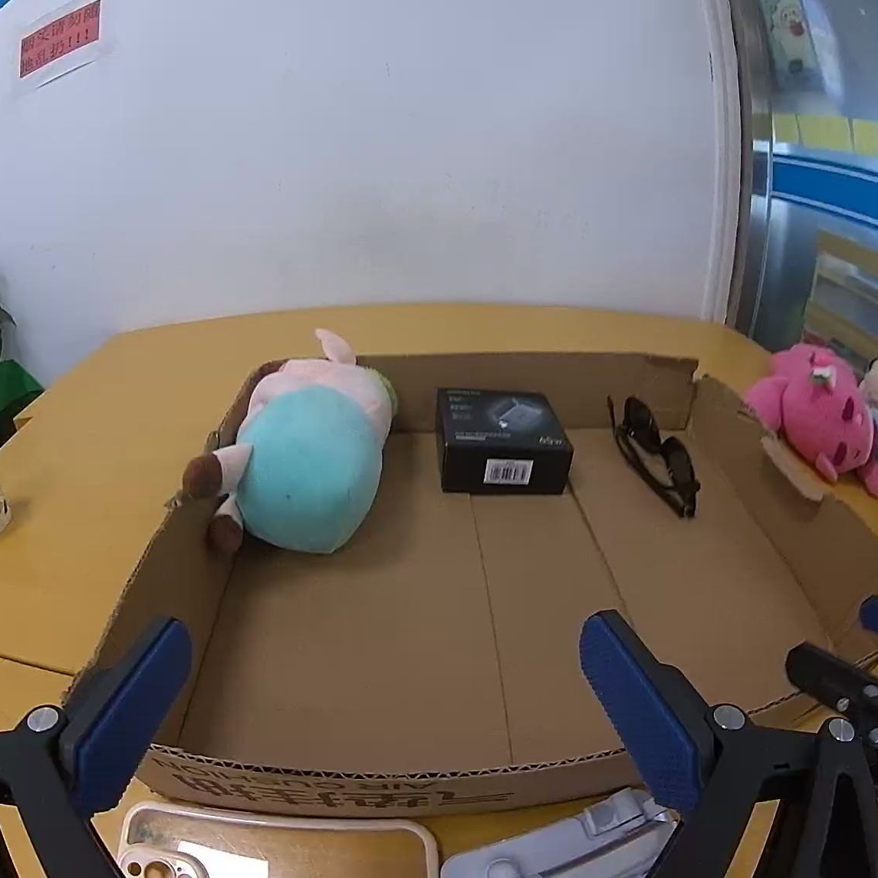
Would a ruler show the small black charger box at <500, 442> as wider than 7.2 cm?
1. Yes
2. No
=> 1
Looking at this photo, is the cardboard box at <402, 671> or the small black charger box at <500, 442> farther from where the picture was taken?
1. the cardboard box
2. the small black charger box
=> 2
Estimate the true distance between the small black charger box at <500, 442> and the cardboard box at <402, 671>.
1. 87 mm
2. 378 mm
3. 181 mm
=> 3
